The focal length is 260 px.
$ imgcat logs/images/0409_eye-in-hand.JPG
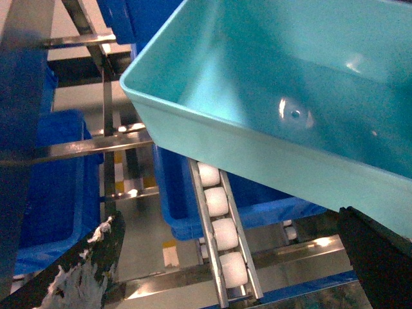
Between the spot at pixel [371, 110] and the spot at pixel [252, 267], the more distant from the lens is the spot at pixel [371, 110].
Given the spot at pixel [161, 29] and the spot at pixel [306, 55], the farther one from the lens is the spot at pixel [306, 55].
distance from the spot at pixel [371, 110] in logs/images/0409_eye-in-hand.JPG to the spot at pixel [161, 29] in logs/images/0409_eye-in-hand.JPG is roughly 28 centimetres
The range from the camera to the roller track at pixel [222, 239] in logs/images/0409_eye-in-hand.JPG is 25 centimetres.
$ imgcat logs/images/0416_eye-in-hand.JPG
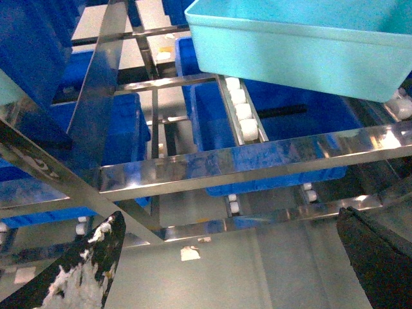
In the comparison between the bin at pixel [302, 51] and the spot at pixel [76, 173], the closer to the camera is the spot at pixel [76, 173].
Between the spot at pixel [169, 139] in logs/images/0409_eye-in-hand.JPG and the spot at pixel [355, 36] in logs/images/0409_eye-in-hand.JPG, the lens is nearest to the spot at pixel [169, 139] in logs/images/0409_eye-in-hand.JPG.
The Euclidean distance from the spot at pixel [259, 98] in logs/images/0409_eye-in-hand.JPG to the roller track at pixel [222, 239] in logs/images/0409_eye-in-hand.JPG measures 19 centimetres.
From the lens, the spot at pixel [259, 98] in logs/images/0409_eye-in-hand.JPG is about 34 centimetres away.
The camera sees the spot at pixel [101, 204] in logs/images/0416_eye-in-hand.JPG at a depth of 34 centimetres.
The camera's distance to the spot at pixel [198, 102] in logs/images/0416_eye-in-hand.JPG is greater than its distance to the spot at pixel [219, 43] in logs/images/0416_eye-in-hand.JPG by 45 centimetres.
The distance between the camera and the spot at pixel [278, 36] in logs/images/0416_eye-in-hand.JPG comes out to 36 centimetres.
